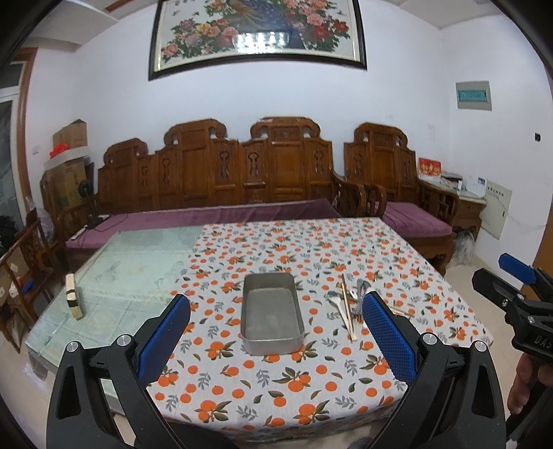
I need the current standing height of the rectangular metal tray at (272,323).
Its top is 5.0 cm up.
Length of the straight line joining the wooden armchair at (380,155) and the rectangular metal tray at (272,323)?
Estimated: 160.9 cm.
